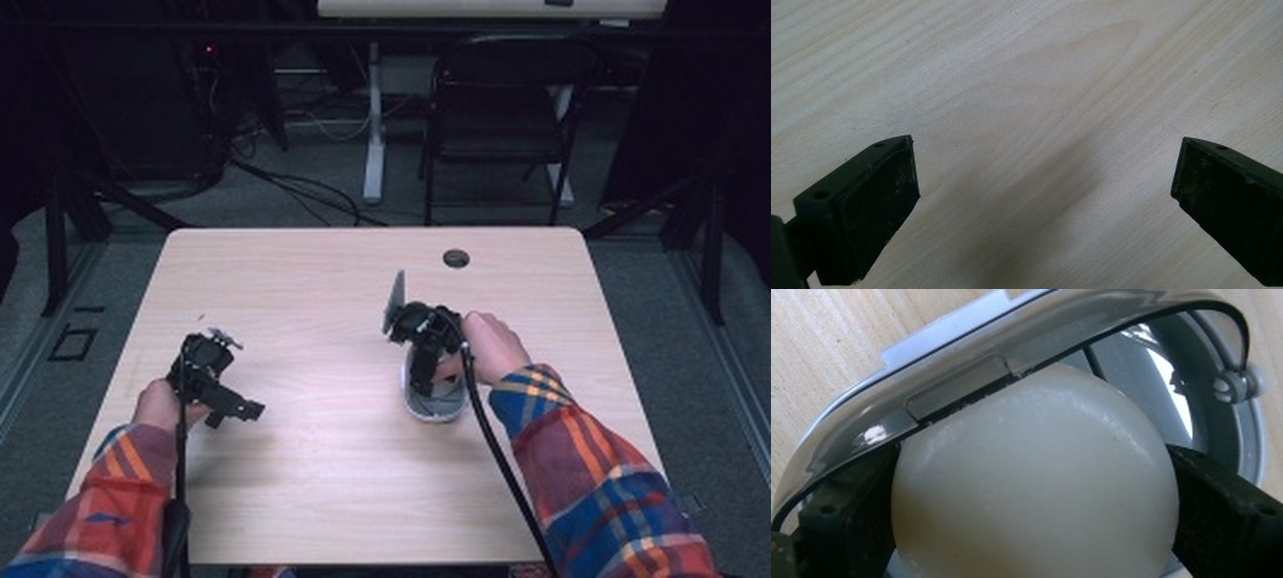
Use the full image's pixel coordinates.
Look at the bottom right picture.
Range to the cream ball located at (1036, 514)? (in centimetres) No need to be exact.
8 centimetres

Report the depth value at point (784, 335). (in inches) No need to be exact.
5 inches

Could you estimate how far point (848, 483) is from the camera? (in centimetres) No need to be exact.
7 centimetres

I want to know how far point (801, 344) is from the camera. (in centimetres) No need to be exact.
13 centimetres

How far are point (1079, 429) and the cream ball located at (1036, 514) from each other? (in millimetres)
19 millimetres

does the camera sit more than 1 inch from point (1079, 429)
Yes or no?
yes

